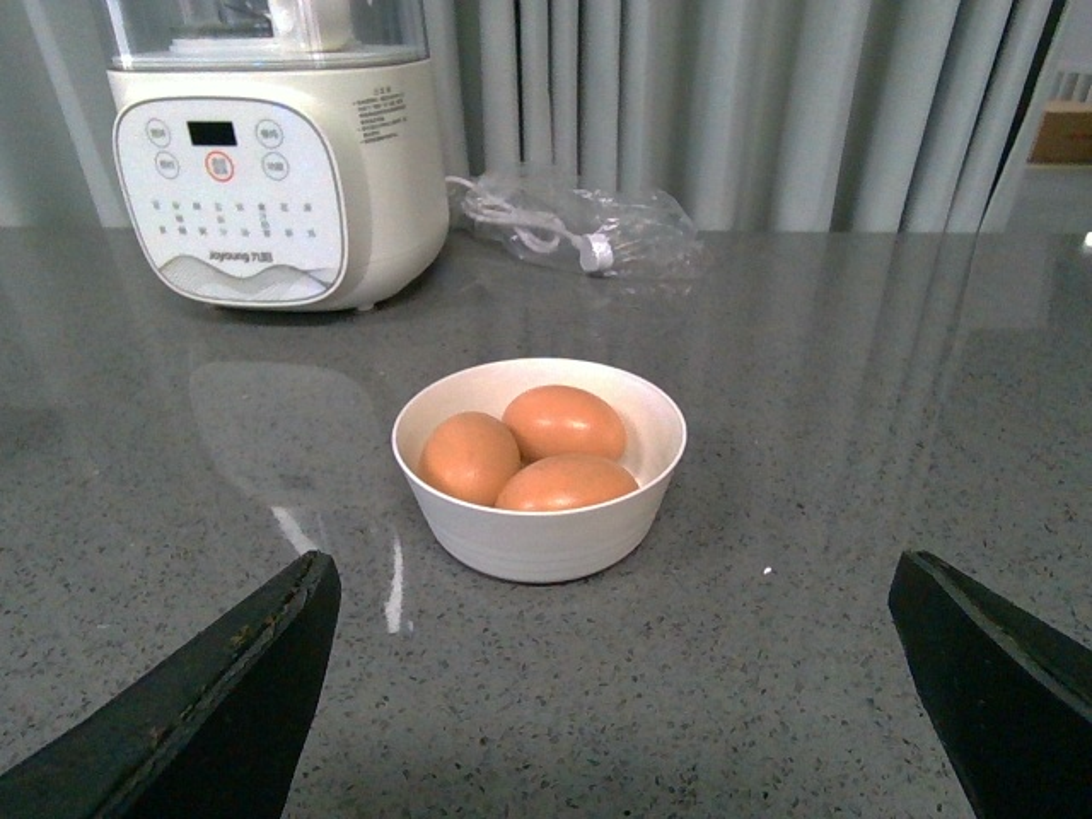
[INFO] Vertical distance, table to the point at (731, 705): 0.0 cm
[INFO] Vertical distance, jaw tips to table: 12.1 cm
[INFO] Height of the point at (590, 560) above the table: 1.5 cm
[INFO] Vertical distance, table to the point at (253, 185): 10.4 cm
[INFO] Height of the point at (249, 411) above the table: 0.0 cm
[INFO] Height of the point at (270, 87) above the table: 16.0 cm
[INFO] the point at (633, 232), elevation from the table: 3.5 cm
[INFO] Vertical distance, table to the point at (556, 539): 3.3 cm
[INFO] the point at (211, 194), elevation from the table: 9.8 cm
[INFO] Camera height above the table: 19.1 cm
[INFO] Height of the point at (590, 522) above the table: 3.9 cm
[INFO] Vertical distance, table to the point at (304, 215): 8.5 cm
